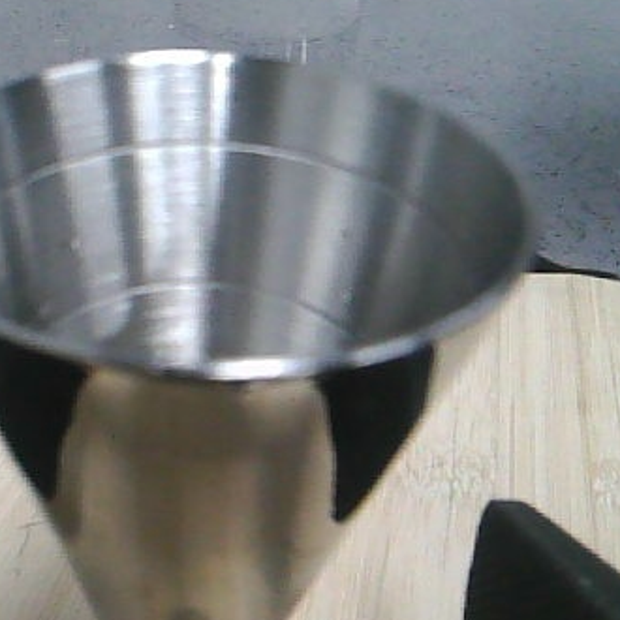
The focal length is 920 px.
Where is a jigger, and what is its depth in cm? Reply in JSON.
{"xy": [203, 271], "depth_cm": 9.1}
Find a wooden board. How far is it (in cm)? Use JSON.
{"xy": [617, 406], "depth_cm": 22.2}
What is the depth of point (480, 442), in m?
0.211
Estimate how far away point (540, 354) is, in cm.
23.8
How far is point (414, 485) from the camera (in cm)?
20.0
